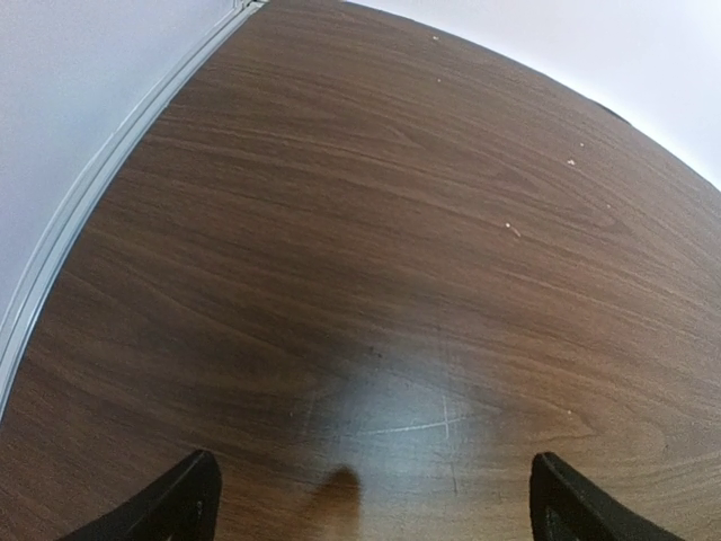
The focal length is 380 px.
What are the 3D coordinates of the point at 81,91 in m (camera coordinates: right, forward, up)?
(-0.208, 0.194, 0.136)

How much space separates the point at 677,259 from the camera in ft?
1.049

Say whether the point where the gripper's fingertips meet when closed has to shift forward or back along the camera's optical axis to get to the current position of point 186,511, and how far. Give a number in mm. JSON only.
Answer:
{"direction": "back", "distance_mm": 19}

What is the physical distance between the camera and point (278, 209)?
0.226m

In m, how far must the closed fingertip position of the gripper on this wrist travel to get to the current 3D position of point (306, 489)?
0.090

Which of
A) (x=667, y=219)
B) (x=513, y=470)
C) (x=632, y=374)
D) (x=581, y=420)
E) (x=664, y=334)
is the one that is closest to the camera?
(x=513, y=470)

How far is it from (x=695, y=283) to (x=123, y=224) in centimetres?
52.6

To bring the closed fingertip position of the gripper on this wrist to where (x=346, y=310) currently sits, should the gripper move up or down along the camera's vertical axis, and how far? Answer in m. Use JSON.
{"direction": "up", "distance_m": 0.037}

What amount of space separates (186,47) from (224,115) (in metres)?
0.146

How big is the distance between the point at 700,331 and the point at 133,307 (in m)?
0.479

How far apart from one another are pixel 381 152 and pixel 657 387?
0.290 m

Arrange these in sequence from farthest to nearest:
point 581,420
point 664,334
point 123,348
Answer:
point 664,334, point 581,420, point 123,348

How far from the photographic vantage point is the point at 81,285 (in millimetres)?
174

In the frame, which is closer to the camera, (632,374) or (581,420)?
(581,420)

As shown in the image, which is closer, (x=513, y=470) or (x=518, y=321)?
(x=513, y=470)

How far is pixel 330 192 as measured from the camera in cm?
24.1

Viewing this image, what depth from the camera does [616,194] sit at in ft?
1.083

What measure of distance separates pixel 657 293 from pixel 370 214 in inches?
10.92

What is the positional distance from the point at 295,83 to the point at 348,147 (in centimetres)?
8.5

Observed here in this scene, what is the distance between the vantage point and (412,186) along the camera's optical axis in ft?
0.852

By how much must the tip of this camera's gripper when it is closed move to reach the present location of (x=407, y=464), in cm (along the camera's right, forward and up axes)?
(1.8, 8.5, -4.1)

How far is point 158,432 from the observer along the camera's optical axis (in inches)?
6.14

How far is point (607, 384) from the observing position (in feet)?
0.749

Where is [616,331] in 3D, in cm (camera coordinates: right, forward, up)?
(19.1, 25.1, -4.0)

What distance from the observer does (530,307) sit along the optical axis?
0.785 feet

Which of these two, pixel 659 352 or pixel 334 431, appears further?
pixel 659 352

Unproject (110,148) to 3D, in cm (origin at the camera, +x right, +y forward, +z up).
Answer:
(-20.9, 24.3, 10.7)
